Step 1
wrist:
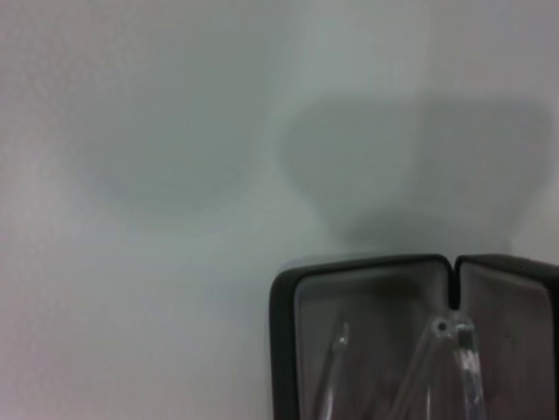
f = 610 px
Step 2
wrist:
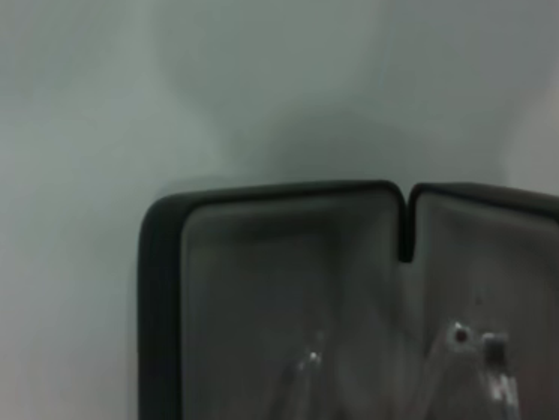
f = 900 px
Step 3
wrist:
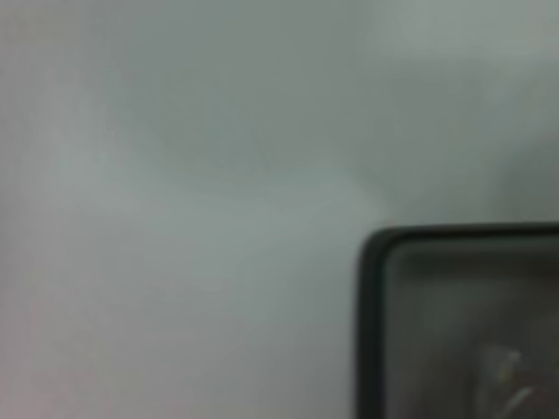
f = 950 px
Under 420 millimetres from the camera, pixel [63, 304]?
Yes.

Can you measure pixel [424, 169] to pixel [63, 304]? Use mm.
Around 96 millimetres.

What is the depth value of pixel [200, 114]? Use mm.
Around 238 millimetres.

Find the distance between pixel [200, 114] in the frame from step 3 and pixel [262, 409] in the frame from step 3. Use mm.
Around 74 millimetres.

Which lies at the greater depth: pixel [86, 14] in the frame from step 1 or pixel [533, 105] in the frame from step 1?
Pixel [533, 105] in the frame from step 1.

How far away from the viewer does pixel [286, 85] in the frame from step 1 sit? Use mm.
Around 221 millimetres.

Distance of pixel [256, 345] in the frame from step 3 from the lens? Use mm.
Around 241 millimetres.

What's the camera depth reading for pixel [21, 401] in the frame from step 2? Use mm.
Around 208 millimetres.

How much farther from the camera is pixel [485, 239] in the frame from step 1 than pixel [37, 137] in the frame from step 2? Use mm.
41 millimetres.

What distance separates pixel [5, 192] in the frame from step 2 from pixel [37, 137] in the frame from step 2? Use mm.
Around 14 millimetres.

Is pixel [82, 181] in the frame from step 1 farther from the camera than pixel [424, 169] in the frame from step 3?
No.

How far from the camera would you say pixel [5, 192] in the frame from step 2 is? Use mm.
Around 201 millimetres.

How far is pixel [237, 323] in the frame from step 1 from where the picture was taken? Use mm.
Around 218 millimetres.

